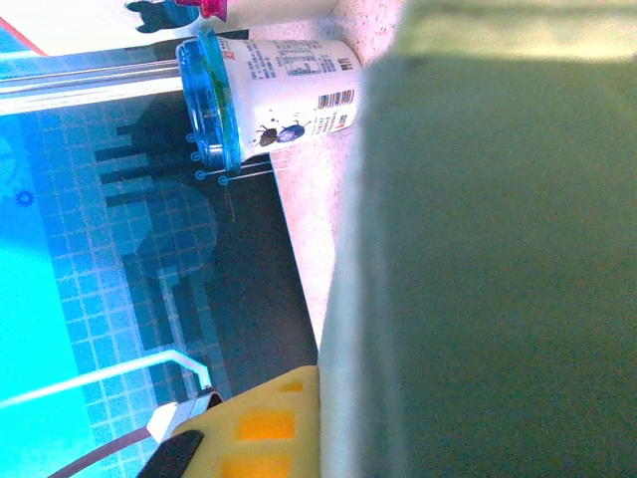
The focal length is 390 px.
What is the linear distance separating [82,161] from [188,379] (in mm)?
434

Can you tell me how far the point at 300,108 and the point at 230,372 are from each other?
0.589 metres

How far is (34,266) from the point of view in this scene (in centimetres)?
65.9

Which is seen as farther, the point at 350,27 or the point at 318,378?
the point at 350,27

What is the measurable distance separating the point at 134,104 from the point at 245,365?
1.732ft

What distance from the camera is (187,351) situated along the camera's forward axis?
0.703m

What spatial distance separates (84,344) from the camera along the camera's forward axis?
26.20 inches

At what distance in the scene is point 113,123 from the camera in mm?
706

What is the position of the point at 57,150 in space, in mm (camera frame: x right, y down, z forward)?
(-465, -163, 682)

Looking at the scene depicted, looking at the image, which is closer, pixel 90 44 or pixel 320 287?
pixel 90 44

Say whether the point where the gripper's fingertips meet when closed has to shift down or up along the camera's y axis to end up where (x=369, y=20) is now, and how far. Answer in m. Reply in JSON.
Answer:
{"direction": "up", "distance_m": 0.170}

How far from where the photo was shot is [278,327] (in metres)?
0.746

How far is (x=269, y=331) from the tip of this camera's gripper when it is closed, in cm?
66.9

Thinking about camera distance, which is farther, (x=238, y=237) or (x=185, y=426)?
(x=238, y=237)

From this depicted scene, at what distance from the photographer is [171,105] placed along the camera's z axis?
733mm

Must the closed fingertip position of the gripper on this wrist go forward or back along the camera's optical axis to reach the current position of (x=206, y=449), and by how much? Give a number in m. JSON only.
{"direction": "back", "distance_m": 0.035}

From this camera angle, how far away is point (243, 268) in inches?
29.10

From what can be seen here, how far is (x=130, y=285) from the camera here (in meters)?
0.690

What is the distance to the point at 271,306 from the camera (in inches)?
29.37

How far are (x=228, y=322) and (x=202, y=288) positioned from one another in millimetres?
79

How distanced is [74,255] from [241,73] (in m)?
0.600

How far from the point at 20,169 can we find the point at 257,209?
1.352ft

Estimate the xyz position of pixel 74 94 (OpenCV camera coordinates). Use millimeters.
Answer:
(-431, -261, 676)

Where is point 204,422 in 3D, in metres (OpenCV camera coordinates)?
(-0.020, 0.030, 0.066)

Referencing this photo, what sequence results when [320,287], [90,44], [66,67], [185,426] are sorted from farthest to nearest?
[66,67] > [320,287] > [90,44] > [185,426]

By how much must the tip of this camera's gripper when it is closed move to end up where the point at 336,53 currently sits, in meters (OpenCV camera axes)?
(0.010, -0.160, 0.164)

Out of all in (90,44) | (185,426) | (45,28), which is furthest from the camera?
(90,44)
